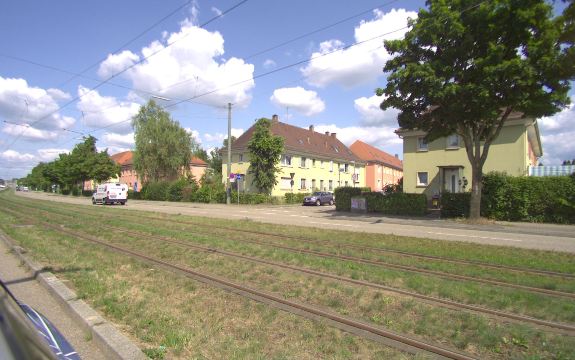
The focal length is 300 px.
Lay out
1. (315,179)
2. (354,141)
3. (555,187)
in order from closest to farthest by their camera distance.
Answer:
(555,187)
(315,179)
(354,141)

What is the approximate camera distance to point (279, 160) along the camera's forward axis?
36.0m

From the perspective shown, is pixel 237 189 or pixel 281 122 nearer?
pixel 237 189

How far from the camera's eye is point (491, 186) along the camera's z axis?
54.5 feet

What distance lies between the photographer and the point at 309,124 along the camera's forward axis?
48.3 m

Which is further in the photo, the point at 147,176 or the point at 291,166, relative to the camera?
the point at 147,176

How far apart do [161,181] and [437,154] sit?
35.7 metres

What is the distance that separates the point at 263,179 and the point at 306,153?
1053cm

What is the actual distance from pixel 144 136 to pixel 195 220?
36.0 m

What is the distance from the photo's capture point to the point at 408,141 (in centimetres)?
2504

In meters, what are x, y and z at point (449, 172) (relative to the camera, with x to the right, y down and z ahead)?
(12.87, -0.49, 23.11)

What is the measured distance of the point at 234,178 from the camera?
3079 centimetres

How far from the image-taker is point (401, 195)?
19.8 m

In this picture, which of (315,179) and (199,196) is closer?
(199,196)

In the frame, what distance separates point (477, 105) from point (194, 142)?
139ft

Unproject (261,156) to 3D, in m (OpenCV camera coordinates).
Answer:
(-2.25, -2.33, 31.63)

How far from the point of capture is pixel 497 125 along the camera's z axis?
14.6m

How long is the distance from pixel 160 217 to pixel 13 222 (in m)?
5.51

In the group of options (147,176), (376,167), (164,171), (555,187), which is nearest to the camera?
(555,187)

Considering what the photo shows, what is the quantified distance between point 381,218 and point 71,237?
14147mm

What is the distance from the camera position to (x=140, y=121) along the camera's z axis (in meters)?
48.7

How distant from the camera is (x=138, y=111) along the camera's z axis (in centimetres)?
4909

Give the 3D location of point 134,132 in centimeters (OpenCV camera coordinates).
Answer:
(-2370, -717, 4758)
